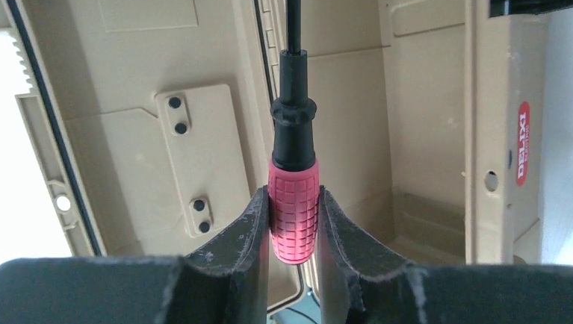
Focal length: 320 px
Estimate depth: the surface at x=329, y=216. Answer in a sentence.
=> The z-distance from the camera to the surface at x=329, y=216 is 10.4 cm.
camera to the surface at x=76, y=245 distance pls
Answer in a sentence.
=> The distance from the camera to the surface at x=76, y=245 is 31.8 cm.
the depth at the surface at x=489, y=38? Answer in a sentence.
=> The range from the camera to the surface at x=489, y=38 is 18.5 cm.
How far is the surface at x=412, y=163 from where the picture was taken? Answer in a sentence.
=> Along the camera's viewing axis, the surface at x=412, y=163 is 45.6 cm out.
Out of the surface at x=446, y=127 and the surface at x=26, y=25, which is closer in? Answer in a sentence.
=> Comparing the surface at x=446, y=127 and the surface at x=26, y=25, the smaller distance from the camera belongs to the surface at x=26, y=25.
